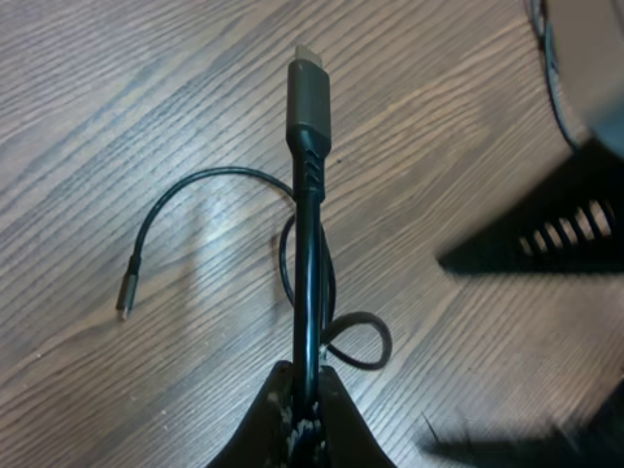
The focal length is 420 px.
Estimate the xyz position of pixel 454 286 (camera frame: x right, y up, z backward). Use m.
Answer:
(0.125, -0.046, -0.372)

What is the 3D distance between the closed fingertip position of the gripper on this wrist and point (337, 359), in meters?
0.25

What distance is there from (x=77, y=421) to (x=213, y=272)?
12.9cm

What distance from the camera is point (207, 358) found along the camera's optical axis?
0.983 ft

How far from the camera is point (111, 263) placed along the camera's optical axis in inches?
11.07

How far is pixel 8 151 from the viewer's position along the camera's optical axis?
0.26 meters

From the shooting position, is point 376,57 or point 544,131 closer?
point 376,57

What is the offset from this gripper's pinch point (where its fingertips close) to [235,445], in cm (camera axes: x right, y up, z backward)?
(-0.9, 0.4, 3.6)

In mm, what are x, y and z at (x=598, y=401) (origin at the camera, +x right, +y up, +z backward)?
(291, -169, -425)

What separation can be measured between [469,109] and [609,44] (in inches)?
13.81

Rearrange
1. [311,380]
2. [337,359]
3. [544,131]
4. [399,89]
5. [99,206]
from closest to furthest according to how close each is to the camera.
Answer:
1. [311,380]
2. [99,206]
3. [337,359]
4. [399,89]
5. [544,131]

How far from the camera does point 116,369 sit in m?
0.28

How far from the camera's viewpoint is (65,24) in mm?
277

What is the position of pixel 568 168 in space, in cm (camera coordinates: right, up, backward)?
(7.8, 2.0, -12.8)

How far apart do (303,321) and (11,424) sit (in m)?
0.27

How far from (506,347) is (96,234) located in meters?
0.36

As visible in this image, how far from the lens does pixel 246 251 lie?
312 millimetres

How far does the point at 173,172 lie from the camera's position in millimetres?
297

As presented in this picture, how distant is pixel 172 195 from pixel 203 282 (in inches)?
2.57

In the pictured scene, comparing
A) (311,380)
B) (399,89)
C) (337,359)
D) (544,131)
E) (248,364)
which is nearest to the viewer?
(311,380)

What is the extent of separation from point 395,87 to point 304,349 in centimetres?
31.9

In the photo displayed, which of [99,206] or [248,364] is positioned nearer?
[99,206]

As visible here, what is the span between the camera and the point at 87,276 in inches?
10.87

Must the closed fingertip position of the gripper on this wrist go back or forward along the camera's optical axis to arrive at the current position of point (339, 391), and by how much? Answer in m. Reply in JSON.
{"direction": "back", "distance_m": 0.019}

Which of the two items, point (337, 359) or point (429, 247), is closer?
point (337, 359)

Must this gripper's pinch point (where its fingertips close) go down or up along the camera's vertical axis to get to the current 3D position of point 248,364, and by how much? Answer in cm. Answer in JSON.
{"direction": "down", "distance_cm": 6.2}

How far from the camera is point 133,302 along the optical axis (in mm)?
284
